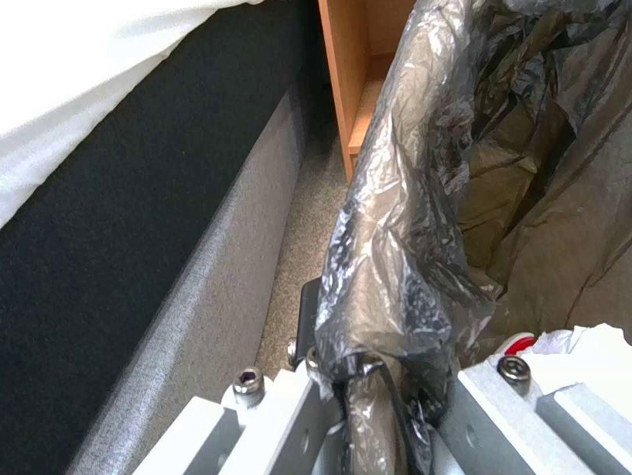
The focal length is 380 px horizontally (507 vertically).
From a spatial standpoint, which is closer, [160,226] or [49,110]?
[49,110]

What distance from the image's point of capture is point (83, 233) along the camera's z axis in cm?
29.9

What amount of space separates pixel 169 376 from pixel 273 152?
333 mm

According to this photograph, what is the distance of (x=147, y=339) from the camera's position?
14.86 inches

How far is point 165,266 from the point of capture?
0.391 metres

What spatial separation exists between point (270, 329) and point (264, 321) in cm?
1.3

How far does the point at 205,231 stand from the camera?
455 millimetres

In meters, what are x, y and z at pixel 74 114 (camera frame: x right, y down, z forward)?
(-0.174, -0.067, 0.276)

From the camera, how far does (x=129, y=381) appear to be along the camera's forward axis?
355 millimetres

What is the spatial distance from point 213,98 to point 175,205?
0.347 ft

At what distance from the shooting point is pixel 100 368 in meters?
0.327

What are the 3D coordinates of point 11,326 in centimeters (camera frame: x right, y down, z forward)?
(-20.5, 4.5, 25.8)

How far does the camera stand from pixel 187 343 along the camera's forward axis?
1.317 ft

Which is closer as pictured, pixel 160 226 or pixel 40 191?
pixel 40 191

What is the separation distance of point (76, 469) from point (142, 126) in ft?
0.730

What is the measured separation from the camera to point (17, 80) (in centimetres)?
23.5

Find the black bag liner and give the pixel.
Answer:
(400, 270)

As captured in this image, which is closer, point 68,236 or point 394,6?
point 68,236
